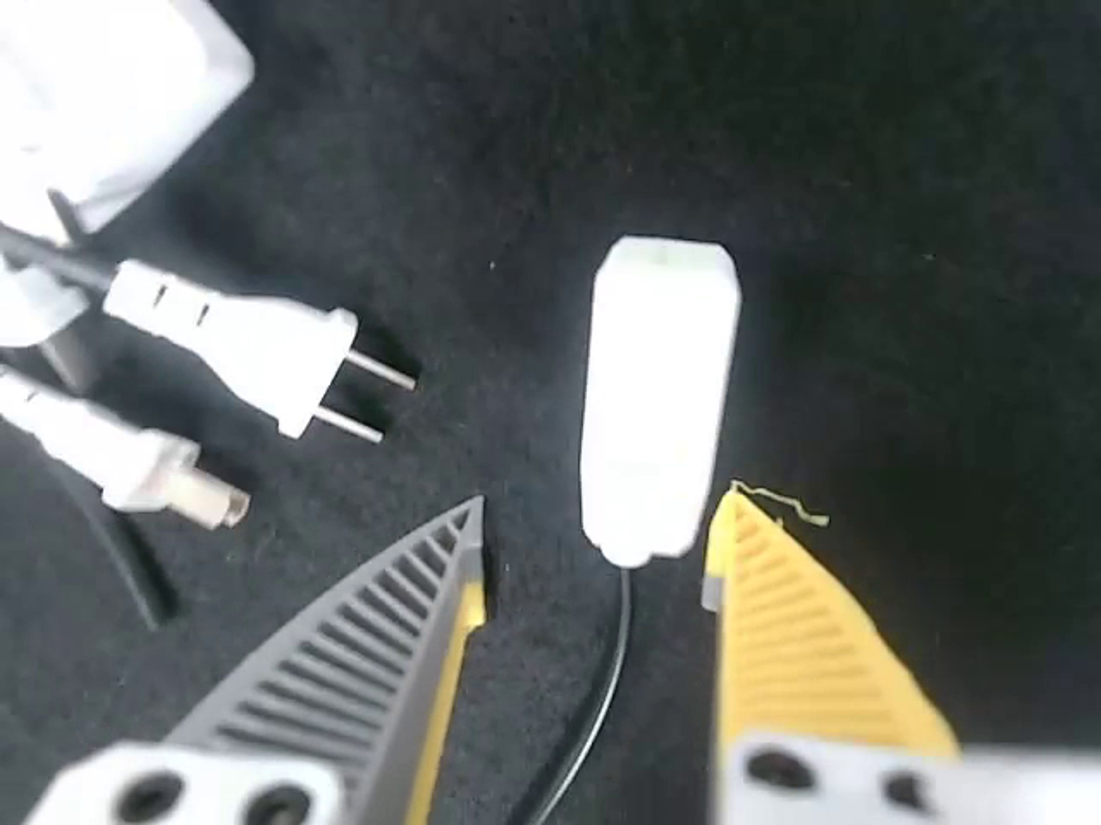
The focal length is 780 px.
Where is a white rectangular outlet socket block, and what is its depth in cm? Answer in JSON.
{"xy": [658, 380], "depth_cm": 12.4}
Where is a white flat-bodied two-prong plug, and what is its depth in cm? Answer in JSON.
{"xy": [243, 344], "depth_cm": 13.4}
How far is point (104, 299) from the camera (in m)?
0.151
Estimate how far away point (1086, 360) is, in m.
0.146
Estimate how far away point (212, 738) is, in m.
0.079
